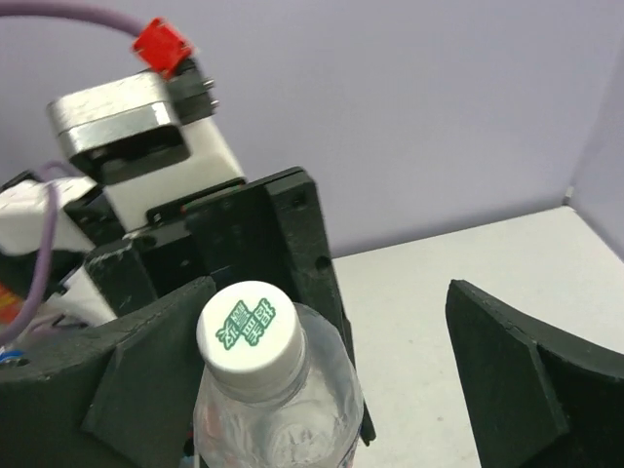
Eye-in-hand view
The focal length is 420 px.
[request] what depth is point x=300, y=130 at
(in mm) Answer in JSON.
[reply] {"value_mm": 679}
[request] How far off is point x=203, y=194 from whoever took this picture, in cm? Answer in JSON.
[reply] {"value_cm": 20.6}
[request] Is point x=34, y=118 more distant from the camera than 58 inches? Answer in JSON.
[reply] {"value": false}
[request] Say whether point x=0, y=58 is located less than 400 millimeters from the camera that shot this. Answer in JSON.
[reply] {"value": false}
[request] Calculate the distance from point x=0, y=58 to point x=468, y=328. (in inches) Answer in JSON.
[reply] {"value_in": 25.3}
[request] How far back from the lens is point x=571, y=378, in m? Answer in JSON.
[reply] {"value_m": 0.068}
